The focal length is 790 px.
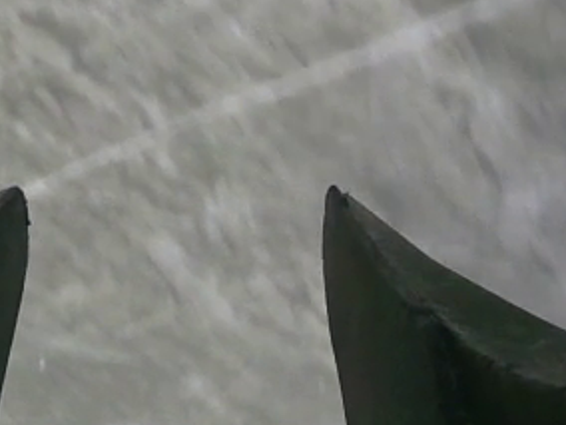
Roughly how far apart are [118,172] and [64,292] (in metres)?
0.07

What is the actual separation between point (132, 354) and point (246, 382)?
5.3 cm

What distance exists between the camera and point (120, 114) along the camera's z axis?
30.1cm

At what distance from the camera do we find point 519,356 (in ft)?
0.26

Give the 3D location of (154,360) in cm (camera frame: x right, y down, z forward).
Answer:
(-5.8, 6.5, 35.6)

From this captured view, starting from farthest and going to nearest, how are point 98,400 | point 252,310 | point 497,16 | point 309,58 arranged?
point 98,400
point 252,310
point 309,58
point 497,16

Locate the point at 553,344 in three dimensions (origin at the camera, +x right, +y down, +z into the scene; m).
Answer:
(0.027, 0.013, 0.084)

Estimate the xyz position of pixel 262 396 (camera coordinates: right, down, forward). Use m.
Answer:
(-0.010, 0.078, 0.351)

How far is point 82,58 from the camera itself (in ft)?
0.96

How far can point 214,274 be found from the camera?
0.33 m

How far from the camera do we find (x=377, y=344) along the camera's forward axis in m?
0.11

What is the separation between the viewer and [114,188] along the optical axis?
318 millimetres

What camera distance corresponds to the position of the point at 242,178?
0.30 metres

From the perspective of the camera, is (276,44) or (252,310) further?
(252,310)

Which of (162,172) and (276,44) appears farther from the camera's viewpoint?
(162,172)

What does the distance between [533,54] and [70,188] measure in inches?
7.34

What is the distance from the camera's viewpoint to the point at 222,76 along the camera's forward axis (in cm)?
28.4

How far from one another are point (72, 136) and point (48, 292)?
3.21 inches

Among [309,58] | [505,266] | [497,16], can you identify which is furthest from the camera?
[505,266]

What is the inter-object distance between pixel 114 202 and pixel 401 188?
116mm

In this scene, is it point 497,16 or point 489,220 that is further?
point 489,220

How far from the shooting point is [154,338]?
1.147 ft

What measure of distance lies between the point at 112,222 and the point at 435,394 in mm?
260
